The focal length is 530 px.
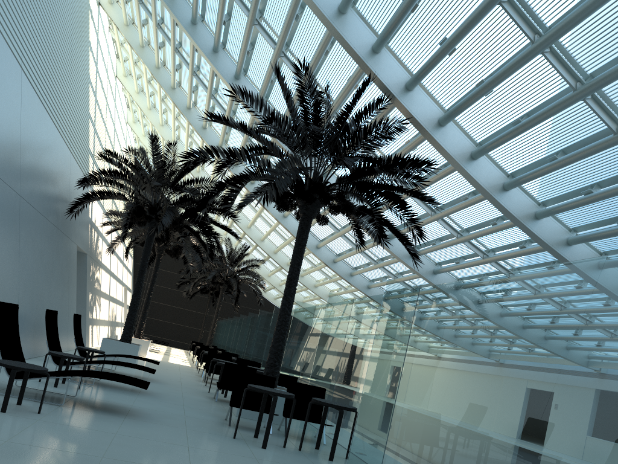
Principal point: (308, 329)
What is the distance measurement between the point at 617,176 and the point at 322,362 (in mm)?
6248

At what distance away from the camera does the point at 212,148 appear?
32.8ft

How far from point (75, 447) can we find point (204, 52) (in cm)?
1401

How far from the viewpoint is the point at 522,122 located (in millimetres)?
9193

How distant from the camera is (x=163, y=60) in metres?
21.0

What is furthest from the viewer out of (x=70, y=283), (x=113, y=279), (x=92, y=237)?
(x=113, y=279)

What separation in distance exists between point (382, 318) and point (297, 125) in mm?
4762

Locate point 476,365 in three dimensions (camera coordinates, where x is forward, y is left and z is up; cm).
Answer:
(563, -179, -38)

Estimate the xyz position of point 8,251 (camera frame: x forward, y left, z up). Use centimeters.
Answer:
(976, 558, 145)

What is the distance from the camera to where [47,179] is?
1265cm

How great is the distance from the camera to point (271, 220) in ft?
83.0

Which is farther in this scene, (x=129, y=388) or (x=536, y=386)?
(x=129, y=388)

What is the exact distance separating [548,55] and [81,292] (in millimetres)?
15848

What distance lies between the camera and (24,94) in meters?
10.7

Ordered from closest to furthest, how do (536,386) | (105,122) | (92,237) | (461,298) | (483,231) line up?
(536,386) → (461,298) → (483,231) → (92,237) → (105,122)

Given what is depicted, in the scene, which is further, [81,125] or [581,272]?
[81,125]

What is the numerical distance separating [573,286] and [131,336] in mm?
12973

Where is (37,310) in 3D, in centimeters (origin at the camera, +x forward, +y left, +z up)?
(1191, 614, 43)

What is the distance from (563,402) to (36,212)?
11.5m

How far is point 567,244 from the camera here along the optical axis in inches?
448

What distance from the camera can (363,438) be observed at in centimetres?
723

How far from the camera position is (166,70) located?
21.2 metres
